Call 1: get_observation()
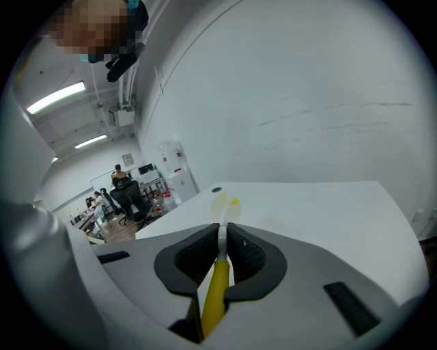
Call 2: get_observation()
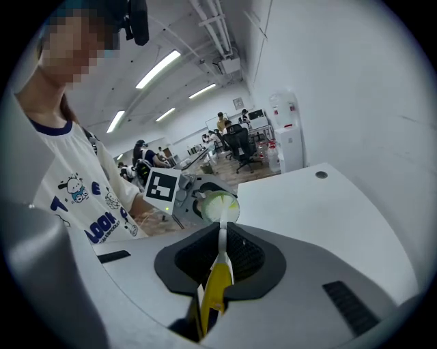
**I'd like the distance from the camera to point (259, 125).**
2.59 m.

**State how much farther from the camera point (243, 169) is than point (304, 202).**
2.22 m.

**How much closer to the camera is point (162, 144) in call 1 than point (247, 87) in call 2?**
2.78 m.

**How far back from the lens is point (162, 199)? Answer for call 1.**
2.02 m.

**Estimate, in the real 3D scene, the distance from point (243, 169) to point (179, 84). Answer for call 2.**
4.11 m.

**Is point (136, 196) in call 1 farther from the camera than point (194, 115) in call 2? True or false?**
False.

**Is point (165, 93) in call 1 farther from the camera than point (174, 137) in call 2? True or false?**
False.

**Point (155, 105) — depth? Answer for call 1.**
1.48 m.

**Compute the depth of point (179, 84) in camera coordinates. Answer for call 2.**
3.17 m.

